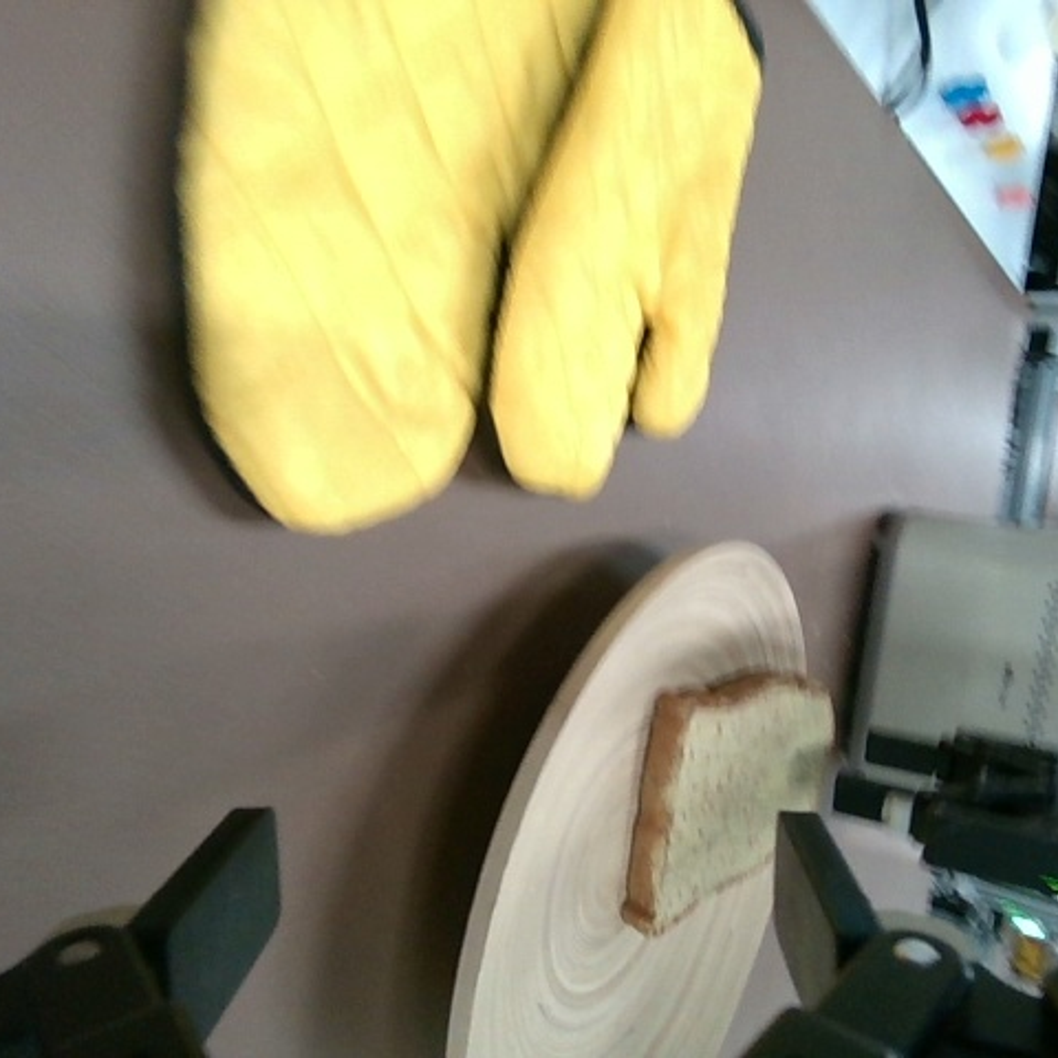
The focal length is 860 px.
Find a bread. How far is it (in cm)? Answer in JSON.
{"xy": [730, 792], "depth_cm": 39.8}
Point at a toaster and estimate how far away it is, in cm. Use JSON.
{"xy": [979, 660], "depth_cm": 64.6}
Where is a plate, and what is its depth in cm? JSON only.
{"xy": [618, 929], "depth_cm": 37.0}
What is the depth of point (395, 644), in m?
0.262
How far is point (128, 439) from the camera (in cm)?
18.3
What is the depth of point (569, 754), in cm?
29.6
